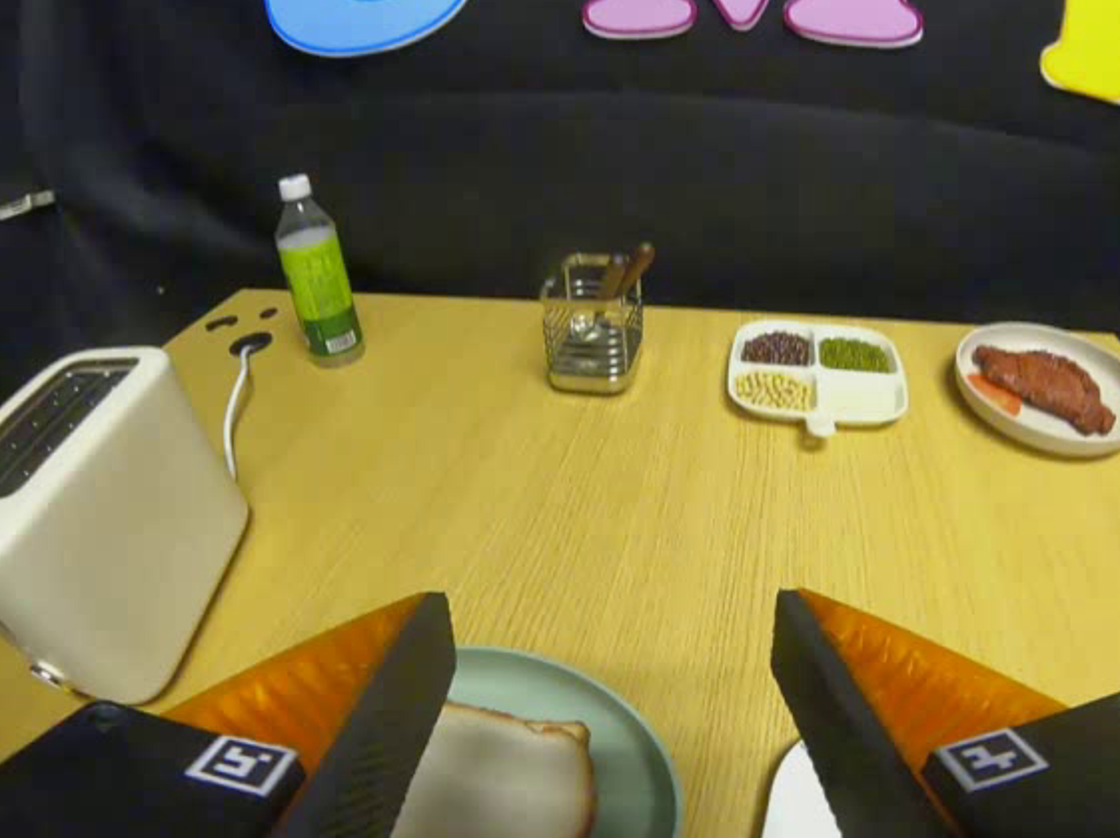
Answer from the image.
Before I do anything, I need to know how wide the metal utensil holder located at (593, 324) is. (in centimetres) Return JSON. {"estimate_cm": 8.4}
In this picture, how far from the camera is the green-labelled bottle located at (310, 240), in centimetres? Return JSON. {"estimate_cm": 56.1}
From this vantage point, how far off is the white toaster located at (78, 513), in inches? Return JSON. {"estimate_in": 9.1}
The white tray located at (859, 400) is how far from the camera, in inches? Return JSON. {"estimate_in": 19.9}
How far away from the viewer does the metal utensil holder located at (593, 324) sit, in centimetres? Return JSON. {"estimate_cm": 55.0}
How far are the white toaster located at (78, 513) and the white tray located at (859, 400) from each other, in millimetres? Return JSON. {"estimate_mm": 539}
